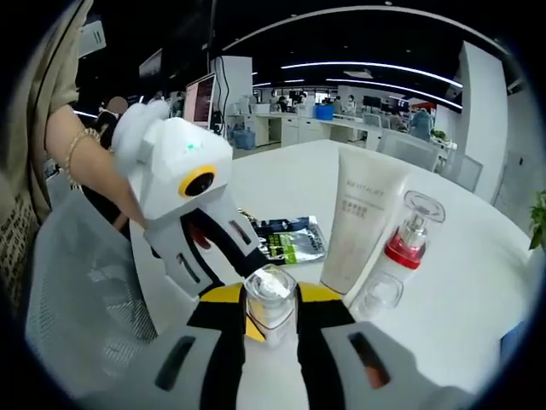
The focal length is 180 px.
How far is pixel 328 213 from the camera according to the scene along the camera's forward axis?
1.256 feet

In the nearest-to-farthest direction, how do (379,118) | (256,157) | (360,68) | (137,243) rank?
(137,243)
(256,157)
(379,118)
(360,68)

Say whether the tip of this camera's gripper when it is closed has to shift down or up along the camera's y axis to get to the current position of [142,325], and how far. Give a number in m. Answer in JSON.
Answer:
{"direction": "down", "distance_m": 0.110}

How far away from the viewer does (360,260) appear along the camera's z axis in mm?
146

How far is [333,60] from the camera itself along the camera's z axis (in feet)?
10.887

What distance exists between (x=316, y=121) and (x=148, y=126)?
2779 millimetres

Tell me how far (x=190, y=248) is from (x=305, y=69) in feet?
19.294

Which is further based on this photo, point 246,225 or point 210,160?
point 246,225

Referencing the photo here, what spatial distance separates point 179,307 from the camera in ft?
0.627

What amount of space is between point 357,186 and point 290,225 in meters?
0.221

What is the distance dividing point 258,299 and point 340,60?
17.042 feet

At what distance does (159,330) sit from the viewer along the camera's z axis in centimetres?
15.5

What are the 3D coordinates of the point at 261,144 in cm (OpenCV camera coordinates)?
(-20.7, -123.5, 357.6)

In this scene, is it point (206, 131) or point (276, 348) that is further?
point (276, 348)

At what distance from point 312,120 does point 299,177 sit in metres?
2.347

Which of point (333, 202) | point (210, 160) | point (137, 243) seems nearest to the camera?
point (210, 160)

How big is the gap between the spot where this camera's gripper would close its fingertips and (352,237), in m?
0.069

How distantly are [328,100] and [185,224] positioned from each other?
5668 mm

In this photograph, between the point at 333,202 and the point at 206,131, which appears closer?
the point at 206,131

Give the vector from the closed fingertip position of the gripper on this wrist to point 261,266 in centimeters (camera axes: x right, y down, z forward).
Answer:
(-2.0, 0.0, 2.4)

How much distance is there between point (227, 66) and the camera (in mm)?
3224

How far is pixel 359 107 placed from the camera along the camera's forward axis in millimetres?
4316

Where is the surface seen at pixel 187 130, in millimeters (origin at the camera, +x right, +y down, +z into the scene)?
(-52, -46, 95)

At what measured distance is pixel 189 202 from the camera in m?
0.119

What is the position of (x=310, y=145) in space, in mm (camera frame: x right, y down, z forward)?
(221, -330, 954)

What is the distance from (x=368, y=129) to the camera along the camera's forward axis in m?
2.017

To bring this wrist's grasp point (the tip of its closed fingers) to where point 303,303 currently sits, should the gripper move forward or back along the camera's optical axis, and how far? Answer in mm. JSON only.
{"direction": "back", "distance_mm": 42}
